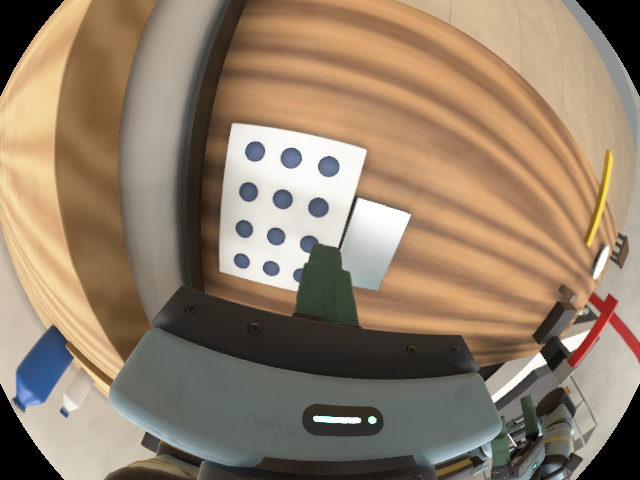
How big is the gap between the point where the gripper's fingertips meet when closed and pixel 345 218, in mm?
65

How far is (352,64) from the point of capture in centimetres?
14.7

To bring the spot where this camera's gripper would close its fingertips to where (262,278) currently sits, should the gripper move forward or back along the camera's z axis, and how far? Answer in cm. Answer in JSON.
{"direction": "forward", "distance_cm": 8.4}

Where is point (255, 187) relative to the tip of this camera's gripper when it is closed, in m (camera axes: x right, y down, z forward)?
(-0.064, -0.062, 0.039)

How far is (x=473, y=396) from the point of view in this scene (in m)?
0.04

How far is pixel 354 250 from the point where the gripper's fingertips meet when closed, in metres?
0.07

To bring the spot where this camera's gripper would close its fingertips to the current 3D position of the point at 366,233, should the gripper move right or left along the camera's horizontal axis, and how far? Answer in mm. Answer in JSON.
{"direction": "right", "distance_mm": 44}

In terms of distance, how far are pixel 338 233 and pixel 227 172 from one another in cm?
12.7

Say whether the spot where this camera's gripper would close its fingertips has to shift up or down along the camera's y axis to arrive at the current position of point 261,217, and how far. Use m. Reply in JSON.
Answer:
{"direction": "up", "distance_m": 0.035}

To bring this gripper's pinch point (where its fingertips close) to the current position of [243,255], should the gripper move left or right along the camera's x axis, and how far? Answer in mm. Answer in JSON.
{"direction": "left", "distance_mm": 87}

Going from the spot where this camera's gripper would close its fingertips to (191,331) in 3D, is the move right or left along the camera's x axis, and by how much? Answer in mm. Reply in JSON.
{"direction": "left", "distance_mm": 38}

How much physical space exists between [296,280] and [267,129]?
15.9 centimetres

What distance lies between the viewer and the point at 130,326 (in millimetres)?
113

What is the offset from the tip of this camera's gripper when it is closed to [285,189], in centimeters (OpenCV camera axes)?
(-3.5, -6.0, 4.1)

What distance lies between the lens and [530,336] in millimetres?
321

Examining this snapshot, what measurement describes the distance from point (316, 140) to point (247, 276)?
167 millimetres

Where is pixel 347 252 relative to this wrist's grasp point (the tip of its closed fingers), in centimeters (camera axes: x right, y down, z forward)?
(2.6, 0.1, 6.6)

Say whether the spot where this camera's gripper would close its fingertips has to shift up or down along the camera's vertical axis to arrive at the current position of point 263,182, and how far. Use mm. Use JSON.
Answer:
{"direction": "up", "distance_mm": 67}

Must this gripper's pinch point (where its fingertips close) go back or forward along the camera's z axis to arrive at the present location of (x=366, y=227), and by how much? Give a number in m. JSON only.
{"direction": "forward", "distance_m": 0.054}

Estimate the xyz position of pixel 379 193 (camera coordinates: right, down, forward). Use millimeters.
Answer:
(59, -46, 199)
